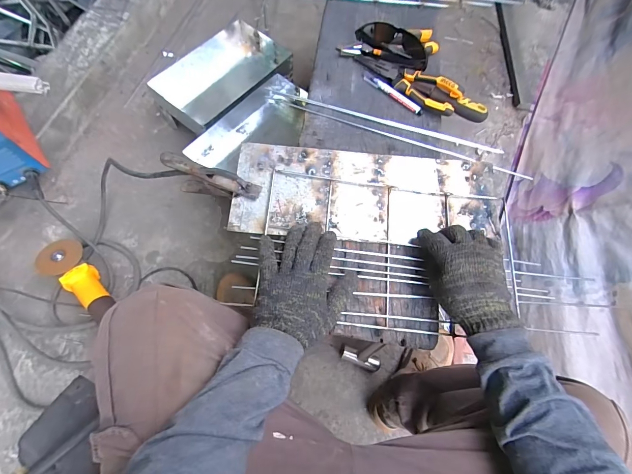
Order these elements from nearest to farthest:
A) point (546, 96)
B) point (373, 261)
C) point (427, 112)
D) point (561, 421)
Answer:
point (561, 421) → point (373, 261) → point (427, 112) → point (546, 96)

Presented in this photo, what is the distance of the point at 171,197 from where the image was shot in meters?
0.90

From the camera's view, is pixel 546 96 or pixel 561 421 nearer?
pixel 561 421

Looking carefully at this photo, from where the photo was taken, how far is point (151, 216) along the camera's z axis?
0.88 metres

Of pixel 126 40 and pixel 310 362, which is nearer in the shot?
pixel 310 362

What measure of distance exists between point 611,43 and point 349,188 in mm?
1055

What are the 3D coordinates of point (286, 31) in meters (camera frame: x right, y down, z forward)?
(-0.111, -0.782, 1.172)

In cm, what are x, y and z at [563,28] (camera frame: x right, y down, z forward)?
(86.6, -73.3, 108.0)

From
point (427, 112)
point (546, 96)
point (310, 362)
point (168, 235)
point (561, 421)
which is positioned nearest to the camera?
point (561, 421)

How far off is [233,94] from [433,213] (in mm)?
761

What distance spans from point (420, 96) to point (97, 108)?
990mm

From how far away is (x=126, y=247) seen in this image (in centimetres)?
84.6

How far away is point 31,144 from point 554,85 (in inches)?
59.11

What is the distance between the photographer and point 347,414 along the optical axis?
0.75 m

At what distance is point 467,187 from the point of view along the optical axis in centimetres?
51.5

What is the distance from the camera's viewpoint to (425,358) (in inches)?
29.56

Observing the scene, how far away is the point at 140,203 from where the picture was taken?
888 millimetres

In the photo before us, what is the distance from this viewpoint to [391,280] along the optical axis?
45.7 cm

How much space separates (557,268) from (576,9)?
1.02 m

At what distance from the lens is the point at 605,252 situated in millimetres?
632

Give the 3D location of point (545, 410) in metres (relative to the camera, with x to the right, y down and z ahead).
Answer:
(0.229, 0.173, 0.307)

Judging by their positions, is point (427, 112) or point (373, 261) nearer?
point (373, 261)

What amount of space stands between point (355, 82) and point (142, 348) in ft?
1.78
